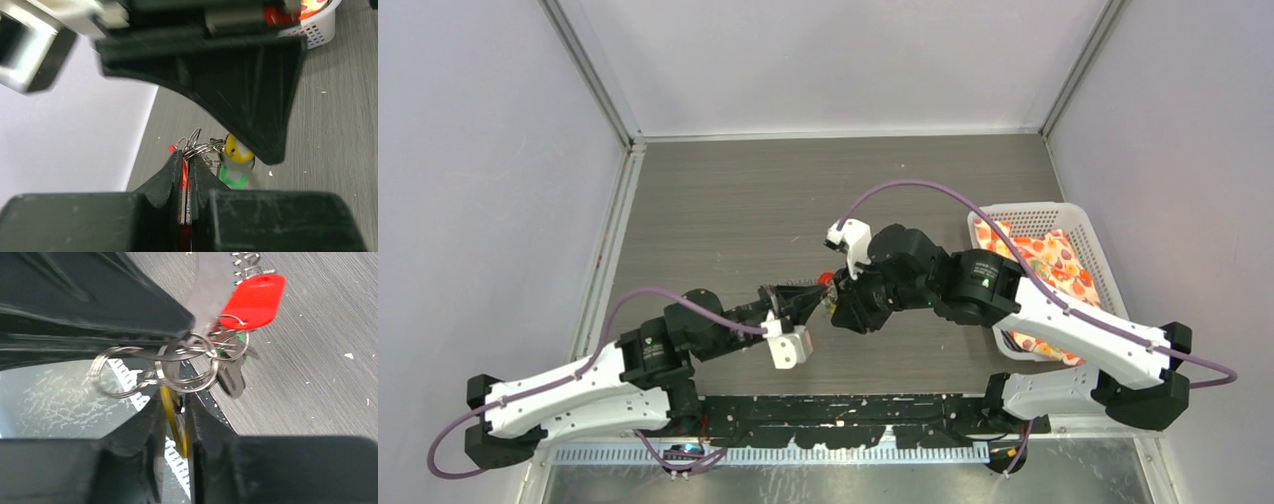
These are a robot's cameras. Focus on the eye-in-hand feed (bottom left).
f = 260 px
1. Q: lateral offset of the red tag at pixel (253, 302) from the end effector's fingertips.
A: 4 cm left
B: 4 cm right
B
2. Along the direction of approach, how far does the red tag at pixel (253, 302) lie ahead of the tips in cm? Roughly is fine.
1 cm
